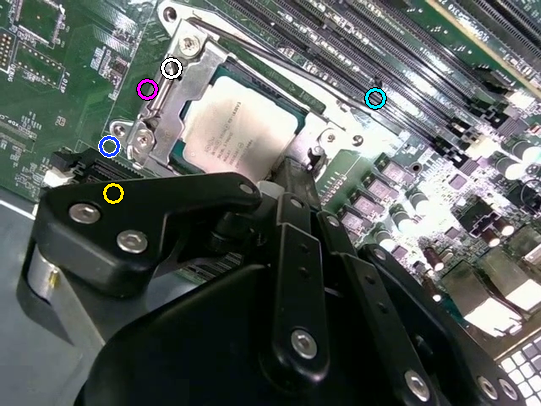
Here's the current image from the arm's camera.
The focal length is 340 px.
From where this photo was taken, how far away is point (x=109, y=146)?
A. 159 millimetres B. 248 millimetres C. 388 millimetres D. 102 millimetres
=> A.
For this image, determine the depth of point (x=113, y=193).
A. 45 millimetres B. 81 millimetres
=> B.
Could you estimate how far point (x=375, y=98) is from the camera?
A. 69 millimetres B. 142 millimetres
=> B.
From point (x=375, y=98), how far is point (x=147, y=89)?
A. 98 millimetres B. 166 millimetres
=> A.
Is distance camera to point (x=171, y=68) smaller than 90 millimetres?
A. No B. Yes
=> A.
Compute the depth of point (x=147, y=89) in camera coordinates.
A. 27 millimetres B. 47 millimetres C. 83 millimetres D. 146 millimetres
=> D.
